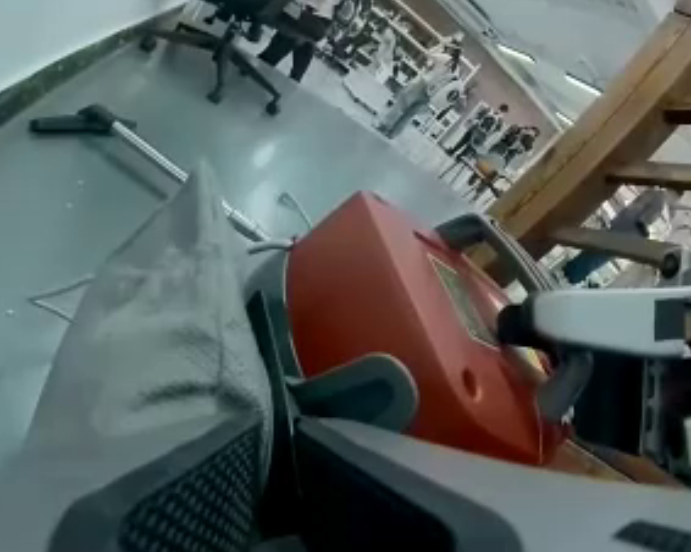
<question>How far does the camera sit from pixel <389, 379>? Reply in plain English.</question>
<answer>Somewhere near 11.8 cm.</answer>
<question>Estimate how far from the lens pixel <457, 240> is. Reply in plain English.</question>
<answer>Depth: 26.7 cm.</answer>
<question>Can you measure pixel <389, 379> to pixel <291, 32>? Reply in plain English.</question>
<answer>Close to 151.7 cm.</answer>
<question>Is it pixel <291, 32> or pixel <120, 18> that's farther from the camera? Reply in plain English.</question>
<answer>Pixel <291, 32>, I'd say.</answer>
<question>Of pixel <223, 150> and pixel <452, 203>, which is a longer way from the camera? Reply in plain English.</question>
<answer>Pixel <452, 203>.</answer>
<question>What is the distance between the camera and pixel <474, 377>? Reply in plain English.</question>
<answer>The depth is 15.6 cm.</answer>
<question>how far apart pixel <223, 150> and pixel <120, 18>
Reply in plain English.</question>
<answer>Looks like 58.5 cm.</answer>
